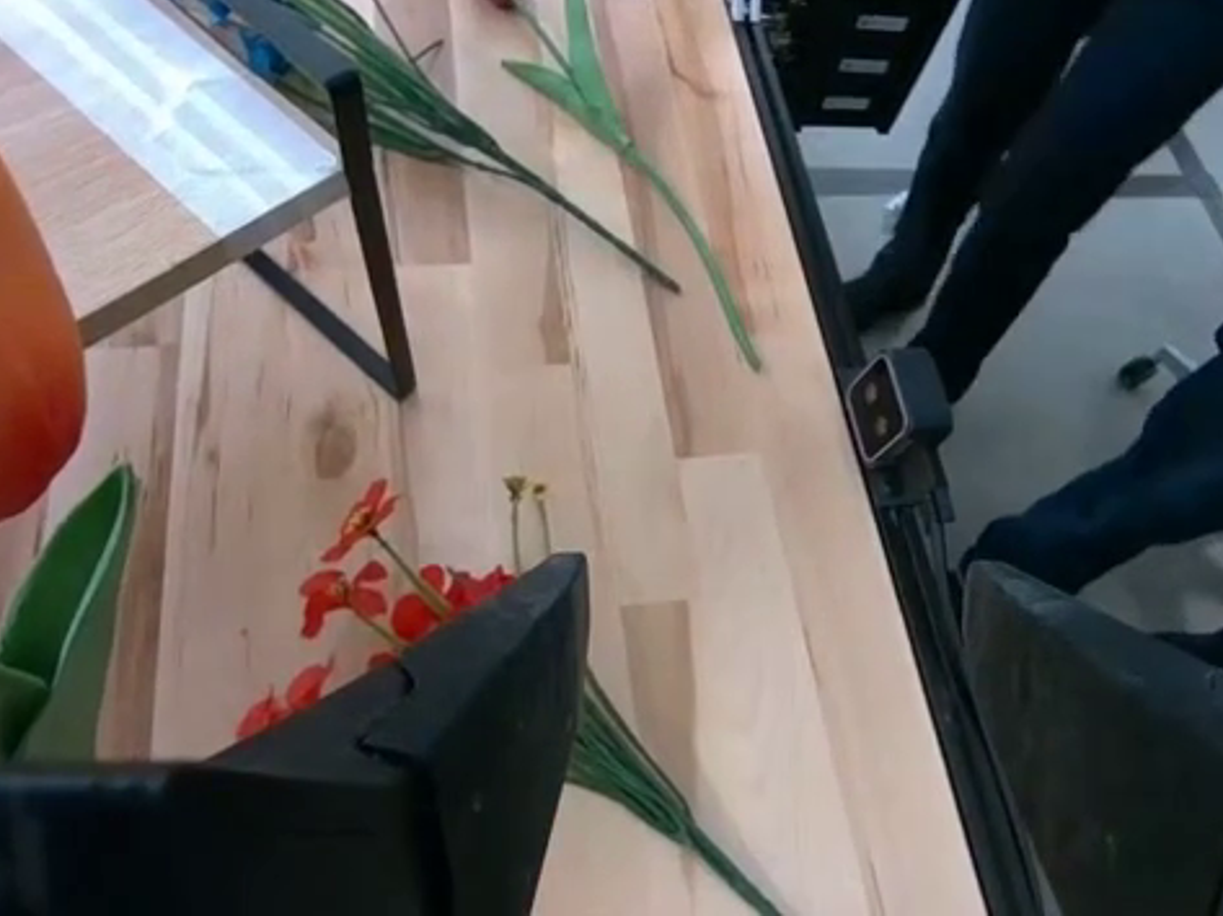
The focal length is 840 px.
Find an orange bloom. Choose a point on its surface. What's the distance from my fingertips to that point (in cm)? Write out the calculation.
Where the fingertips would meet: pixel (791, 603), depth ≈ 11.0 cm
Orange bloom: pixel (337, 593), depth ≈ 29.4 cm
Forward = object depth - fingertip depth = 29.4 - 11.0 = 18.4 cm
Right of the fingertips ≈ -14.3 cm
Down from the fingertips ≈ 2.9 cm
Straight-line distance = √(forward² + right² + down²) = √(18.4² + (-14.3)² + 2.9²) = 23.5 cm
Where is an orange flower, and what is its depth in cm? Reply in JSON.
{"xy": [378, 503], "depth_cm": 31.5}
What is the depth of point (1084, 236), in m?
1.833
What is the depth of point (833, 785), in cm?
35.9
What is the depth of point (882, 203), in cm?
174.1
